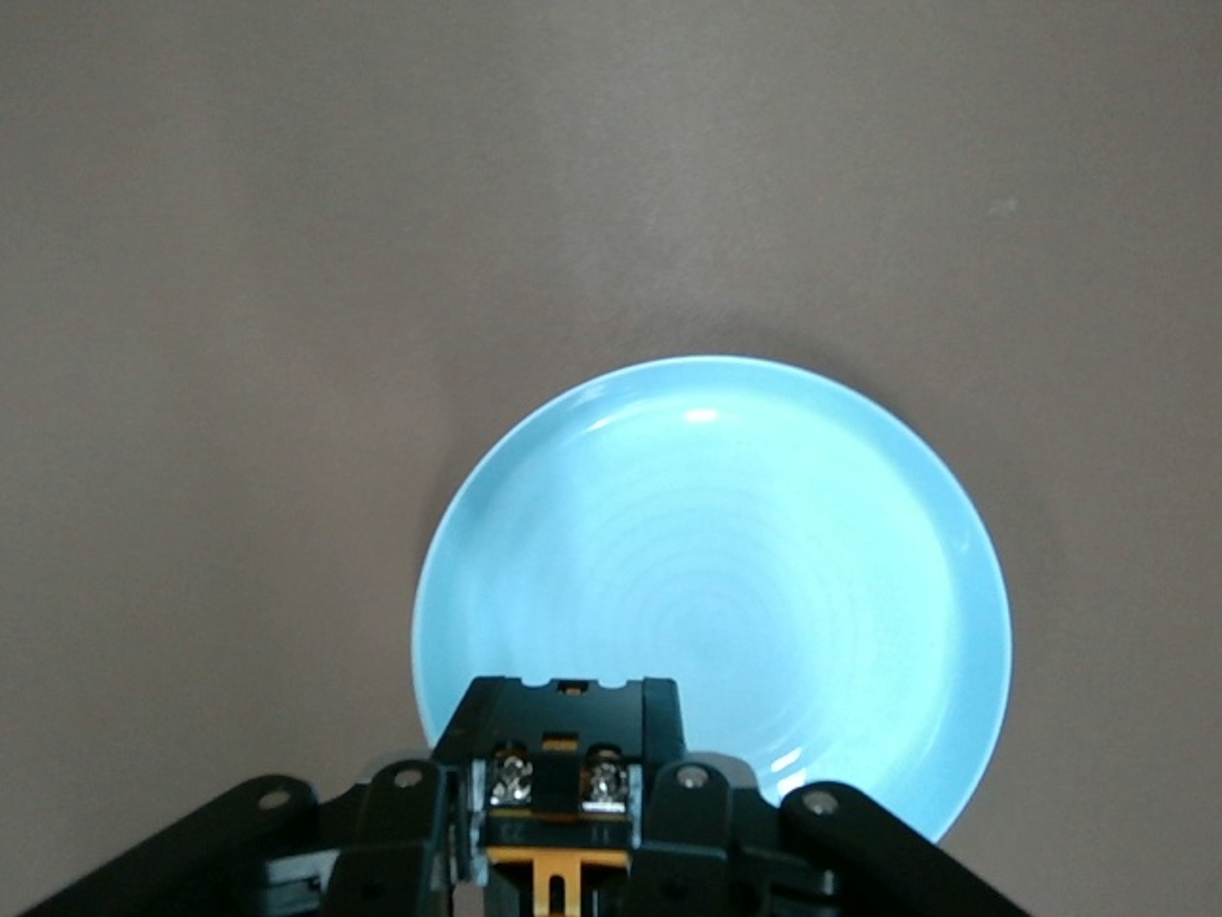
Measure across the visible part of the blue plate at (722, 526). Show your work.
Physical span ≈ 18.1 cm
Opposite edges: (442, 520), (1008, 631)
Span in the image = √((1008 - 442)² + (631 - 520)²) = 577 px
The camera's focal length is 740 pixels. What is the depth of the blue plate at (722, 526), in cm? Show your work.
Depth = focal length × physical span / span in the image = 740 × 18.1 / 577 = 23.2 cm
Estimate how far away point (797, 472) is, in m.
0.241
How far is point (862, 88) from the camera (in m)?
0.238
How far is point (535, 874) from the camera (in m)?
0.118
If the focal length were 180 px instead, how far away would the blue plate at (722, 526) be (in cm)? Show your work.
Depth = focal length × physical span / span in the image = 180 × 18.1 / 577 = 5.6 cm
